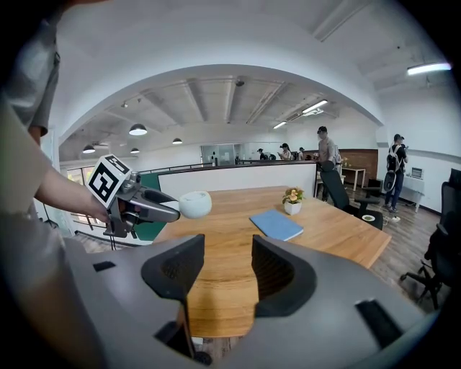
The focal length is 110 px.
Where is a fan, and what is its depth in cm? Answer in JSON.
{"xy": [194, 204], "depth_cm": 21.6}
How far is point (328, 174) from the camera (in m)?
1.07
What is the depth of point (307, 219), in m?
0.47
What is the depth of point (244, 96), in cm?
369.1
